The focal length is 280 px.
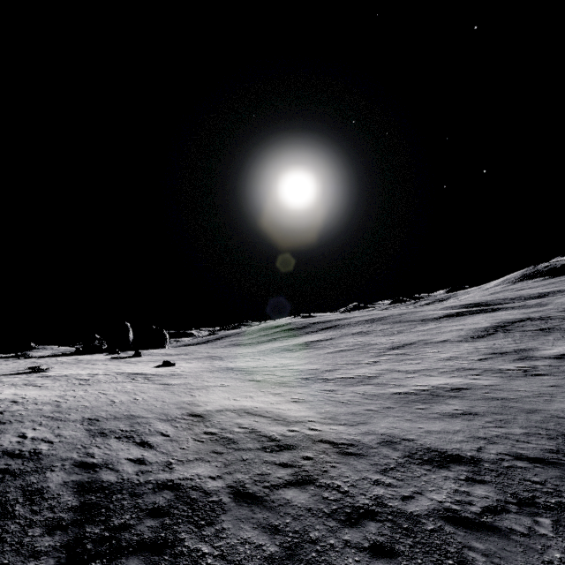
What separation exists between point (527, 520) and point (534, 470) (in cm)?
245

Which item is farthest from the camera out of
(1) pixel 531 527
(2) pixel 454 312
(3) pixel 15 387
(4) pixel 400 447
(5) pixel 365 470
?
(2) pixel 454 312

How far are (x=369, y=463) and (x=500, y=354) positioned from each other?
19.5 m

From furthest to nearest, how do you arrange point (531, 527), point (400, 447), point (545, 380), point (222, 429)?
point (545, 380), point (222, 429), point (400, 447), point (531, 527)

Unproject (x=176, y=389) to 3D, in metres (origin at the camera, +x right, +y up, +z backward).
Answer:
(-7.37, -7.43, -19.56)

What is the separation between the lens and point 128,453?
35.1ft

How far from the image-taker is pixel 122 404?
15719 millimetres

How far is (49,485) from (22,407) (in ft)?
27.7

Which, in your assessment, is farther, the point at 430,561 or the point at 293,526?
the point at 293,526

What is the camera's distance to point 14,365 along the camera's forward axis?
114ft

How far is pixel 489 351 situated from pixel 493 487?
19.8 meters

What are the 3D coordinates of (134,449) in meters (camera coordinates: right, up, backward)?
(-5.74, -6.50, -10.97)

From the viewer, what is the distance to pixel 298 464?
9.93m

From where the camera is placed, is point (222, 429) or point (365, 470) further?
point (222, 429)

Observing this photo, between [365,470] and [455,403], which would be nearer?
[365,470]

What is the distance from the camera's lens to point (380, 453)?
10391 mm

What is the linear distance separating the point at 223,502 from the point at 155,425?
6552mm

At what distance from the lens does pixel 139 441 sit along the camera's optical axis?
38.1 ft

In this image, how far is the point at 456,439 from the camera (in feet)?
35.6

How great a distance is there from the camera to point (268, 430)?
12664mm

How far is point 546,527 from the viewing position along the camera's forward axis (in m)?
6.66

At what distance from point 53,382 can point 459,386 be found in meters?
28.1

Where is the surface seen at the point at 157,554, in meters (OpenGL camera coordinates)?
(-2.89, -6.30, -6.54)
